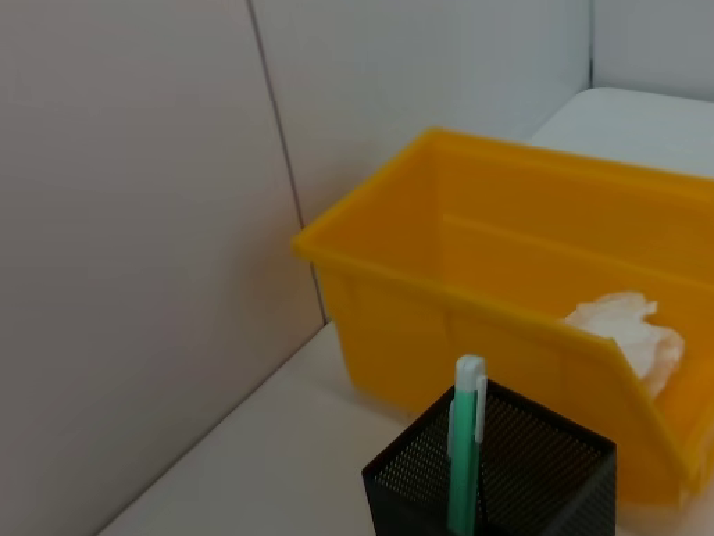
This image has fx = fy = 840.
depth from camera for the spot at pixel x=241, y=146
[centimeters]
about 47 cm

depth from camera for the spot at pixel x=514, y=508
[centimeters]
about 40 cm

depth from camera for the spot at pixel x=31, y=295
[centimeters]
about 39 cm

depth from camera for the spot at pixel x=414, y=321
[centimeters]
about 43 cm

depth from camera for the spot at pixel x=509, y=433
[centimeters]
about 37 cm

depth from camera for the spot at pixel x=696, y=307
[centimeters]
about 47 cm

